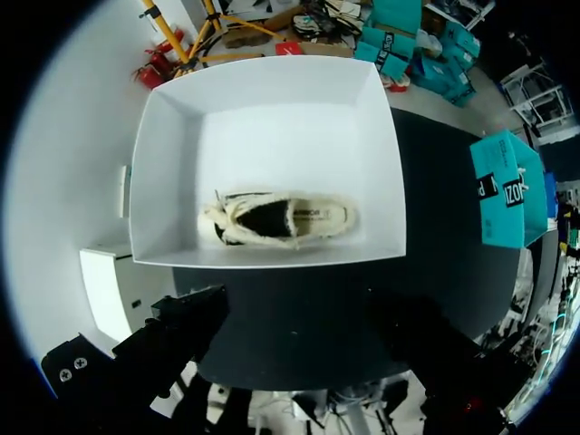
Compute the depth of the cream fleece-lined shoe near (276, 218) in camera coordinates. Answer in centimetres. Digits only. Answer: 29.5
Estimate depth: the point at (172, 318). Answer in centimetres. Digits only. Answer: 5.8
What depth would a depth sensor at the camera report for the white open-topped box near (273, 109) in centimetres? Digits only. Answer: 34.0
